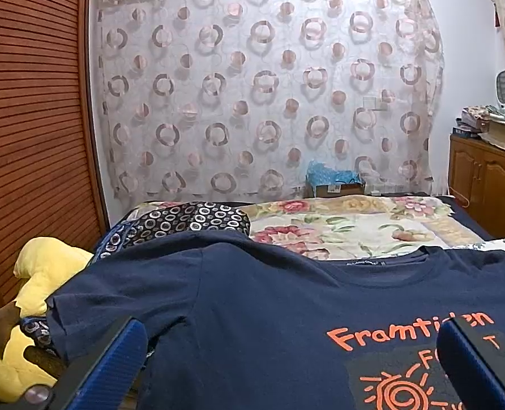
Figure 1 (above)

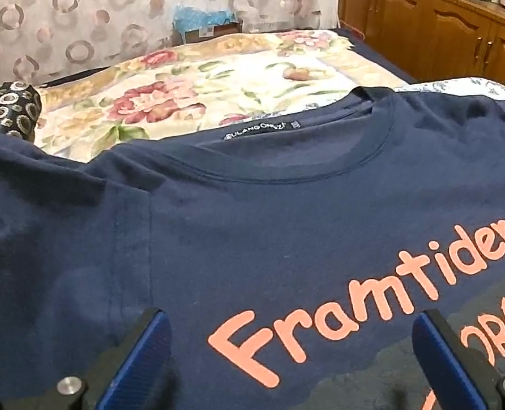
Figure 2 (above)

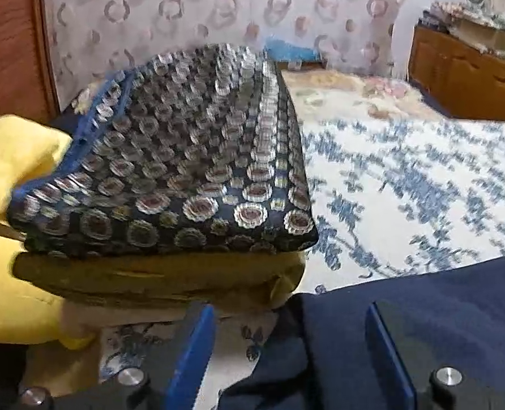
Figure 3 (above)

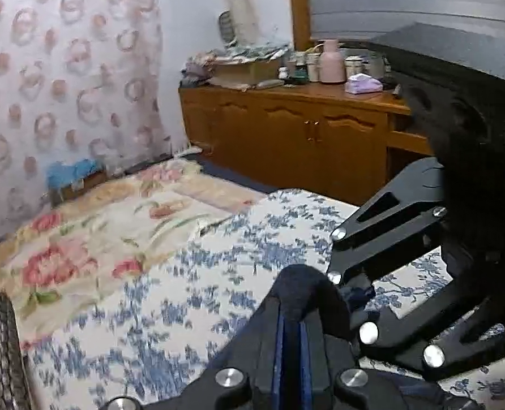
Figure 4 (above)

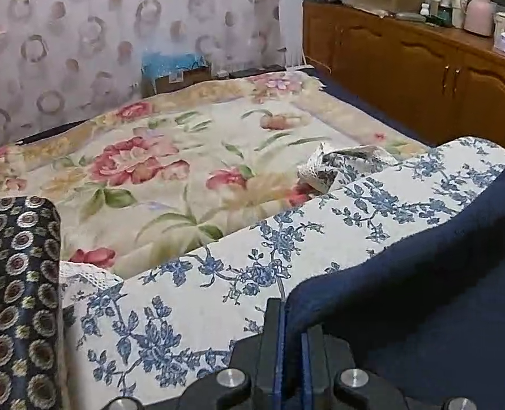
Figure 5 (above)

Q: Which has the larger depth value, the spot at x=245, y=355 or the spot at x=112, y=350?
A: That's the spot at x=112, y=350.
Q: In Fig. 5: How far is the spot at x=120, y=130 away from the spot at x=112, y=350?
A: About 99.7 cm.
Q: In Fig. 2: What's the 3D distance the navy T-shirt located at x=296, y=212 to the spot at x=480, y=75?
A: ~142.3 cm
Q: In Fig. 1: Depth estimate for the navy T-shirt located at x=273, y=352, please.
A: Its depth is about 31.0 cm.
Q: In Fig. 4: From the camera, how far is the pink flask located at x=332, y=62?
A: It's roughly 168.3 cm from the lens.
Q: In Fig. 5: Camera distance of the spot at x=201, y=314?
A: Roughly 22.8 cm.
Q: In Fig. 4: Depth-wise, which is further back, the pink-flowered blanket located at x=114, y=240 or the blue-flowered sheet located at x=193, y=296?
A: Looks like the pink-flowered blanket.
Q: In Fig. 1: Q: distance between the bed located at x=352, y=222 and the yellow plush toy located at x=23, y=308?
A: Just about 119.0 cm.
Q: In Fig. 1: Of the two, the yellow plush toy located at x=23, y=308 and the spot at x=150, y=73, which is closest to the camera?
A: The yellow plush toy located at x=23, y=308 is in front.
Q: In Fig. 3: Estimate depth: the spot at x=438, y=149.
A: 38.2 cm from the camera.
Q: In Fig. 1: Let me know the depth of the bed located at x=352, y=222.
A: Depth: 135.9 cm.
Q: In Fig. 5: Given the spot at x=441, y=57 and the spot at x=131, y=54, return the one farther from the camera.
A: The spot at x=131, y=54, I'd say.
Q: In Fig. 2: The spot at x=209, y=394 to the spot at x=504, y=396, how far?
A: 10.8 cm
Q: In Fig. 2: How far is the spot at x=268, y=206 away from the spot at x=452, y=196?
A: I get 12.1 cm.
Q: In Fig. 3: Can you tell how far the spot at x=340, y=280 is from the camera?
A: 22.7 cm from the camera.
